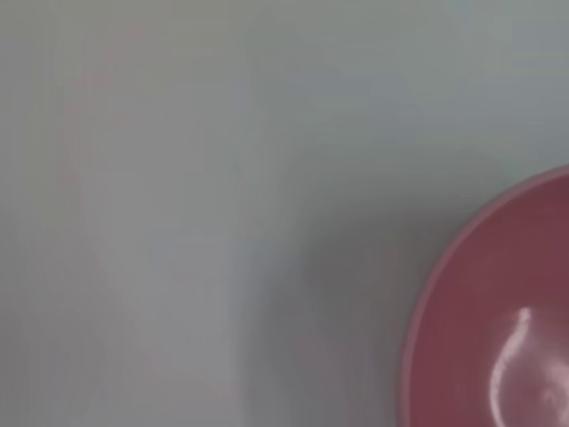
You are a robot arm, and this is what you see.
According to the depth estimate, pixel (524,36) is 219 mm from the camera.
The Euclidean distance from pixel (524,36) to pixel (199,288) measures 165 mm.
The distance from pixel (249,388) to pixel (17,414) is 99 mm.
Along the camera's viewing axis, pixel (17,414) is 229 mm out.
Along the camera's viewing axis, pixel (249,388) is 217 mm out.
